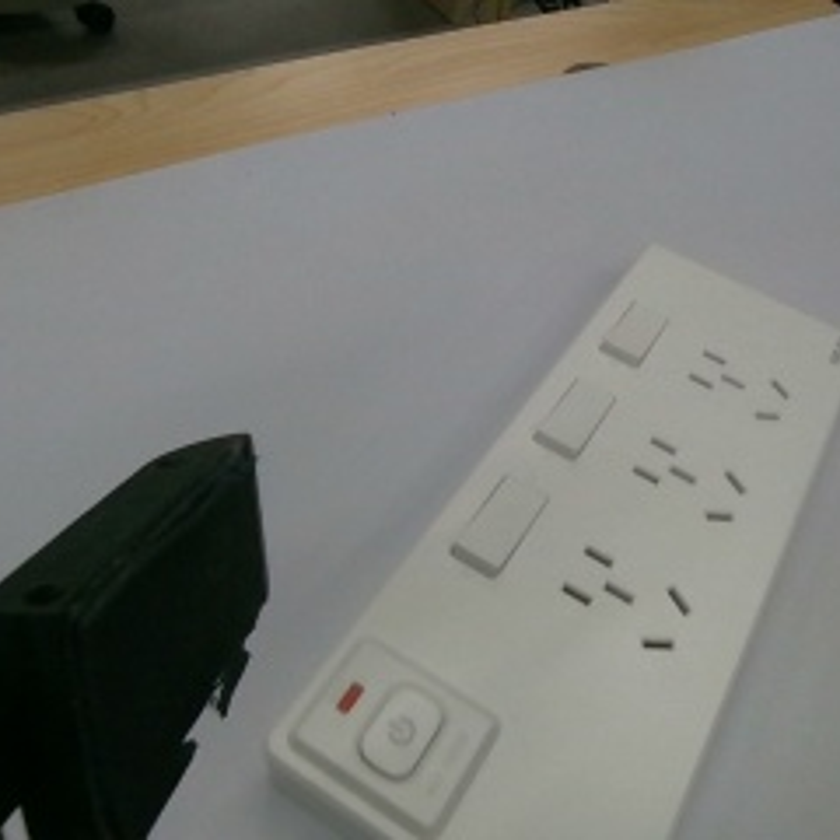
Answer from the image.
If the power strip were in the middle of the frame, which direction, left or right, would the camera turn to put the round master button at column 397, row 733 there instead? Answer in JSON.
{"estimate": "left"}
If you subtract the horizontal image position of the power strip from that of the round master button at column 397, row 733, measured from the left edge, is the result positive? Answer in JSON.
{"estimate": "no"}
